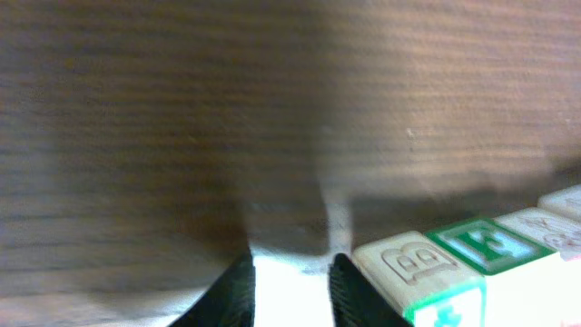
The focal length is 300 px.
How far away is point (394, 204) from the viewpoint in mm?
109

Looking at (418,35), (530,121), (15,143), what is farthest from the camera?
(530,121)

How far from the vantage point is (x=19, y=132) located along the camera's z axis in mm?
72

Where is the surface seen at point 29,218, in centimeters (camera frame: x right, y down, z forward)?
(-6.9, 1.4, 7.7)

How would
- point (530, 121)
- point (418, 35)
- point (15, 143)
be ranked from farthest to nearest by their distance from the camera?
point (530, 121)
point (418, 35)
point (15, 143)

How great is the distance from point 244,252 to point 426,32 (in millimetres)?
94

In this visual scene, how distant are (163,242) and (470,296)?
3.52 inches

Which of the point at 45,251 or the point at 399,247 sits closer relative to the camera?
the point at 45,251

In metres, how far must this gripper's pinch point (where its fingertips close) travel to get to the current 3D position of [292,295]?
0.02

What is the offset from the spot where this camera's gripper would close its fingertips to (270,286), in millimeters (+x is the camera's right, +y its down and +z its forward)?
(-7, 9, 7)

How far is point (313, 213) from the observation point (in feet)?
0.33

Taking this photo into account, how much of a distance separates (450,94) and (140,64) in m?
0.10

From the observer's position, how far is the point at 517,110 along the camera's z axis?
0.377 feet

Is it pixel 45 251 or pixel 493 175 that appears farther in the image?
pixel 493 175

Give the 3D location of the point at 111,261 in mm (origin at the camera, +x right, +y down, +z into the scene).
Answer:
(-53, 28, 85)

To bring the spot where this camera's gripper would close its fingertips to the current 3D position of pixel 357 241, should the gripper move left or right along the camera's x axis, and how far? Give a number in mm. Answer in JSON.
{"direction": "right", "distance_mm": 25}

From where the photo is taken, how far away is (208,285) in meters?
0.10

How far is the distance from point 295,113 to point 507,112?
3.40 inches

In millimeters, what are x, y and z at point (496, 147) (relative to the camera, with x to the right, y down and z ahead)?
(81, -7, 116)

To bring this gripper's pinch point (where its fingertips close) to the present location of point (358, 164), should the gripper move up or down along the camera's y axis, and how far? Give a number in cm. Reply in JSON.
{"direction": "up", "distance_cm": 3.4}

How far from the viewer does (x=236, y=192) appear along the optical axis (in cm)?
9.1

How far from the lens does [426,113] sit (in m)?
0.10

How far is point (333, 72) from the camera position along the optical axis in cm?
9.1

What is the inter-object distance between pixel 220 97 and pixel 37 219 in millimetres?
58

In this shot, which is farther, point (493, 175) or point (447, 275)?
point (493, 175)

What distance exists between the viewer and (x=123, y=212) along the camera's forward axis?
0.272 ft
